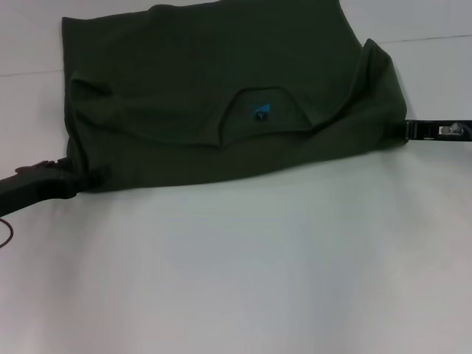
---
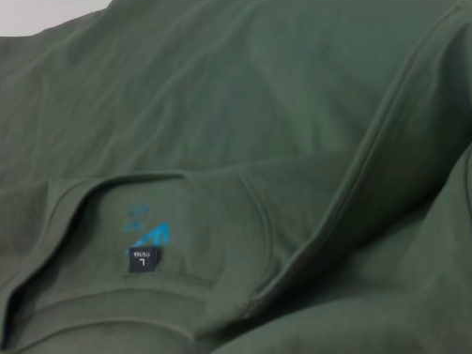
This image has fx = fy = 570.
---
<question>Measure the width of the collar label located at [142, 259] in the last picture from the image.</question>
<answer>0.6 inches</answer>
